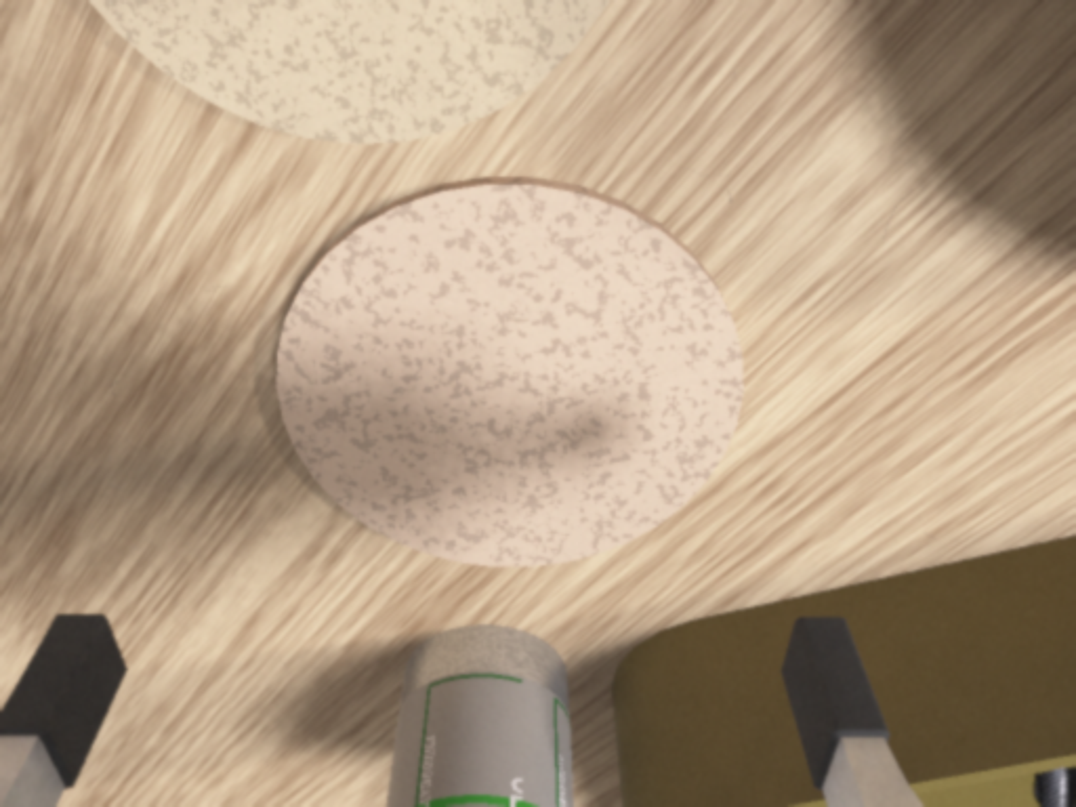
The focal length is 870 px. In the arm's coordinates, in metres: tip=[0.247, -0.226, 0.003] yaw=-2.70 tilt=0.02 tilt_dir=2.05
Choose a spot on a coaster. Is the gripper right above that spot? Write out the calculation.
Coaster: pixel (509, 373)
Where the gripper would land: (475, 399)
Offset right in the image ≈ 0.007 m
Offset up in the image ≈ 0.006 m
Image right, in the arm's axes = (cos(yaw), sin(yaw)) = (cos(-2.70), sin(-2.70)) = (-0.904, -0.427)
Image up, in the arm's axes = (-sin(yaw), cos(yaw)) = (0.427, -0.904)
Move = offset right * image right + offset up * image up = 0.007 * (-0.904, -0.427) + 0.006 * (0.427, -0.904) = (-0.004, -0.008) m
Target = tip + move = (0.247, -0.226) + (-0.004, -0.008) = (0.243, -0.234) m
Distance to move = sqrt((-0.004)^2 + (-0.008)^2) = 0.009 m
Lined up (within 0.02 m)? 0.009 < 0.02, so yes
